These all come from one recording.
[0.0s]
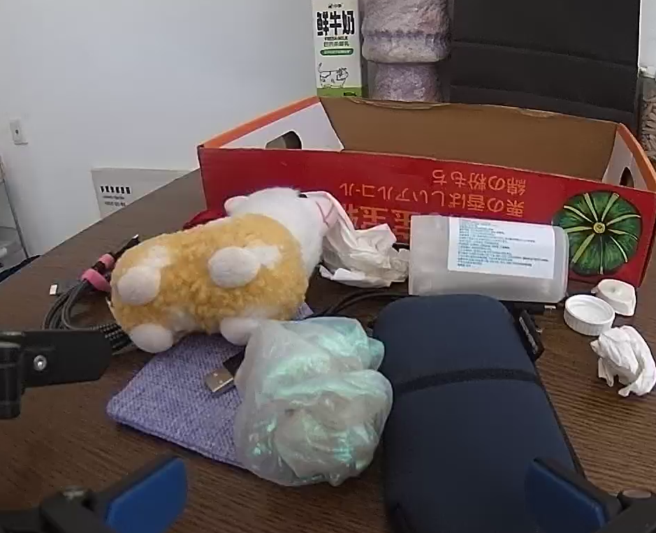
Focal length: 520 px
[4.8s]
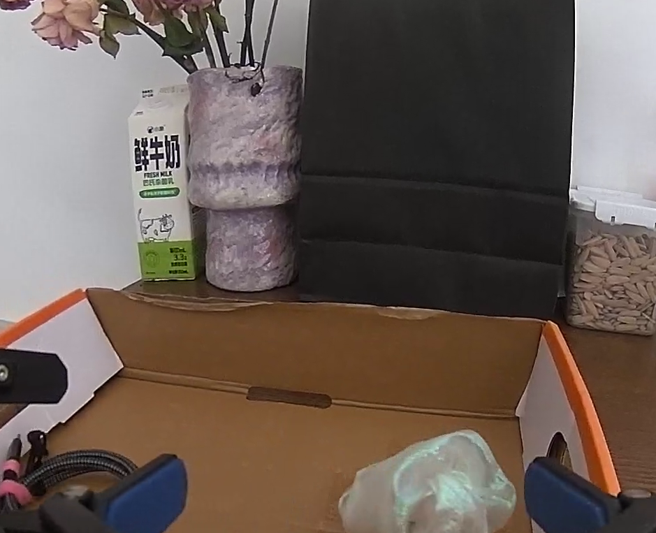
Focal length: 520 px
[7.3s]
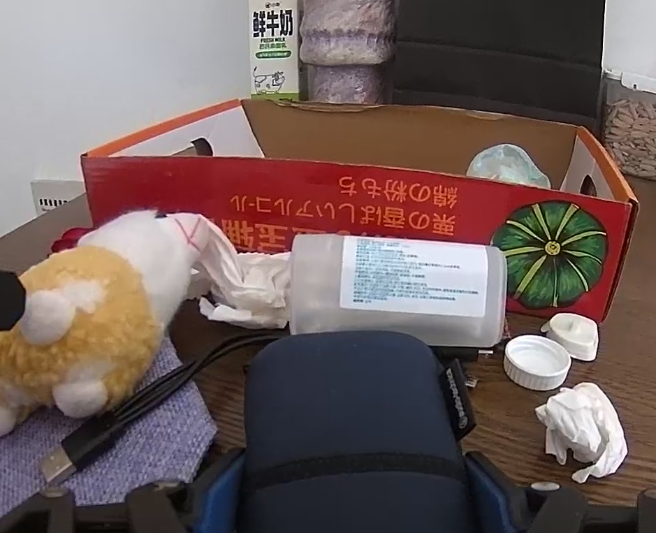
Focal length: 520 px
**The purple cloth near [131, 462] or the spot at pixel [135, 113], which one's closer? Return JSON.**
{"value": "purple cloth near [131, 462]"}

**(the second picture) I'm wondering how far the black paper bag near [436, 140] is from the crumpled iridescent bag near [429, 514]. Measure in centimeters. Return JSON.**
{"value_cm": 35.2}

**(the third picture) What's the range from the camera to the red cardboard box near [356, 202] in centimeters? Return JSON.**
{"value_cm": 26.4}

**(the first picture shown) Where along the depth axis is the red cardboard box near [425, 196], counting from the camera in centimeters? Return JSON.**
{"value_cm": 33.2}

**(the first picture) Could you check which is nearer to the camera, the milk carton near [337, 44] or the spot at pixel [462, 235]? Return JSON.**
{"value": "spot at pixel [462, 235]"}

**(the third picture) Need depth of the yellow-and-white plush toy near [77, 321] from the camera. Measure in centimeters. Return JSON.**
{"value_cm": 16.5}

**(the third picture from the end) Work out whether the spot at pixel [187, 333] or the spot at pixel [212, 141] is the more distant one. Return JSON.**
{"value": "spot at pixel [212, 141]"}

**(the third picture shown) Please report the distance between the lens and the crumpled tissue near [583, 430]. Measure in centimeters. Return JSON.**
{"value_cm": 15.3}

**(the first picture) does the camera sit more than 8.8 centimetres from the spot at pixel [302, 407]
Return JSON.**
{"value": true}

